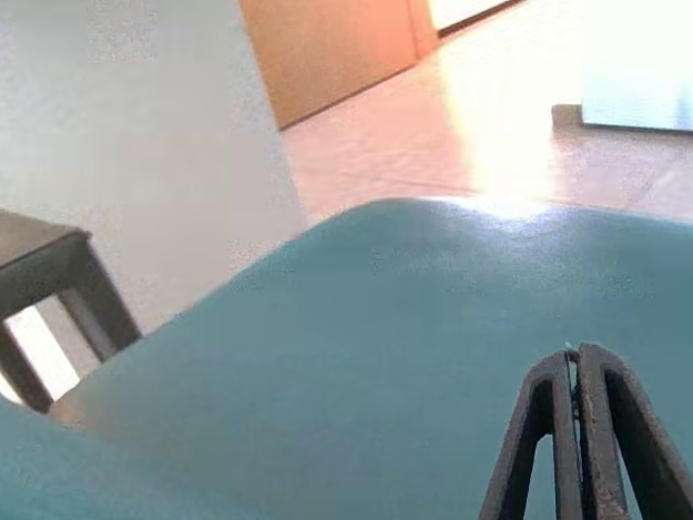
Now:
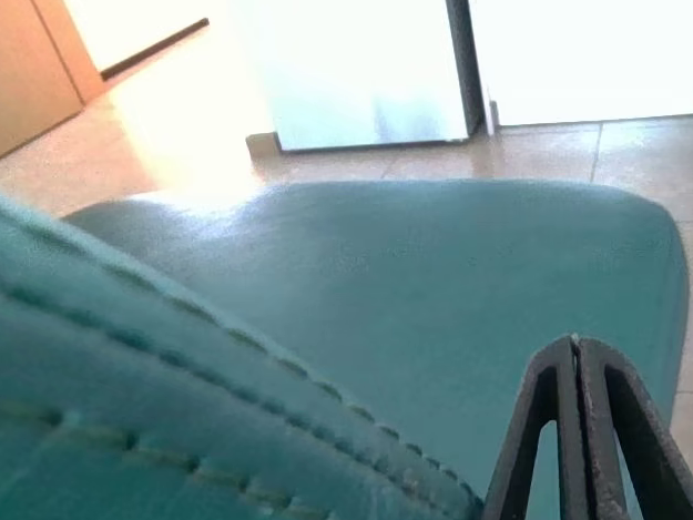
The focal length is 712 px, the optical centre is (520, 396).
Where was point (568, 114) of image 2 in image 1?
out of view
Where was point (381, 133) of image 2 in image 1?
[680, 120]
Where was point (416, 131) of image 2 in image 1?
out of view
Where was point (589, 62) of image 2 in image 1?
out of view
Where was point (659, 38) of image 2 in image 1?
out of view
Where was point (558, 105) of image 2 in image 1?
out of view
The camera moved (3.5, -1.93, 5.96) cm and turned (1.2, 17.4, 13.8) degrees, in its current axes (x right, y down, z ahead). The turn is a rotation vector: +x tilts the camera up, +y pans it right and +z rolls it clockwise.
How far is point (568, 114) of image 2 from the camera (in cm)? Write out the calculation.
Match in image 1: out of view, so can't triangulate
Depth ≈ 199.0 cm
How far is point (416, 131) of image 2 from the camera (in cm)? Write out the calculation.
Match in image 1: out of view, so can't triangulate
Depth ≈ 206.3 cm
